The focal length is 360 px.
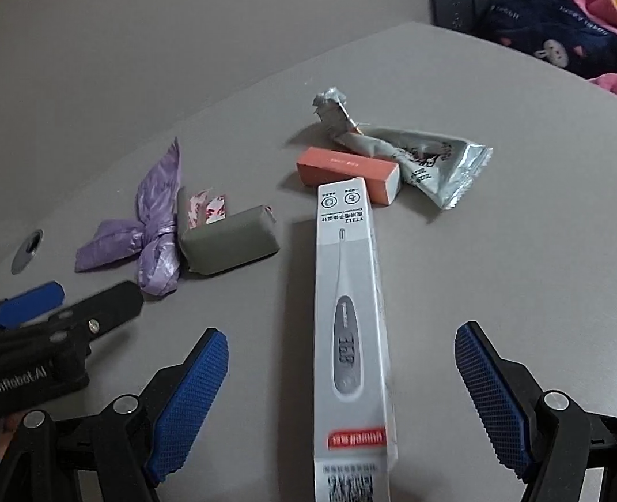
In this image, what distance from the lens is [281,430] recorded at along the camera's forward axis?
14.6cm

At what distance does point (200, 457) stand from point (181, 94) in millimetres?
359

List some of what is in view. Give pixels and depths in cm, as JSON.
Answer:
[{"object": "grey table", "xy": [600, 220], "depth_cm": 15.5}, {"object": "long white thermometer box", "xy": [352, 358], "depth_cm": 13.0}, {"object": "small orange box", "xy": [347, 168], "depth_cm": 21.0}, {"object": "purple bag", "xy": [145, 237], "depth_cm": 22.4}, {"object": "crumpled silver wrapper", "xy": [416, 156], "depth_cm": 21.5}, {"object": "grey-green packet", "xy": [231, 243], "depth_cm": 19.5}]

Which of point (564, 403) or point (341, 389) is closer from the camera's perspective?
point (564, 403)

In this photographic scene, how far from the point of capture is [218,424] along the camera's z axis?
15.5 centimetres

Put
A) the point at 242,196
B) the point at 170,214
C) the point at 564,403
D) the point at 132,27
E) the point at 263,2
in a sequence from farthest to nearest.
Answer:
the point at 263,2 > the point at 132,27 > the point at 242,196 > the point at 170,214 > the point at 564,403

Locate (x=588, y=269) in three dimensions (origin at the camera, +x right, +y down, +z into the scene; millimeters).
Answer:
(144, 11, 142)

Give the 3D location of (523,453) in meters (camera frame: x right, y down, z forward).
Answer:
(0.046, 0.046, 0.059)

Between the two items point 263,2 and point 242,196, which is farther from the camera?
point 263,2

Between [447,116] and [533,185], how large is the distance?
97 millimetres

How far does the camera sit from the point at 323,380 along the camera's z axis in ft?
0.42

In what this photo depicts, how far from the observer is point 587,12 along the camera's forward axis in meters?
0.30

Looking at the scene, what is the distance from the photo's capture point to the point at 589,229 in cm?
15.4

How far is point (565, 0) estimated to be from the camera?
0.31 metres

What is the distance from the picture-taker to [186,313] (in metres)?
0.20

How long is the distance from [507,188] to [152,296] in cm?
23.8

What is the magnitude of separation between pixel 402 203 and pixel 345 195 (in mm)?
43

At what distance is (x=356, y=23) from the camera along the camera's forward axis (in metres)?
0.39
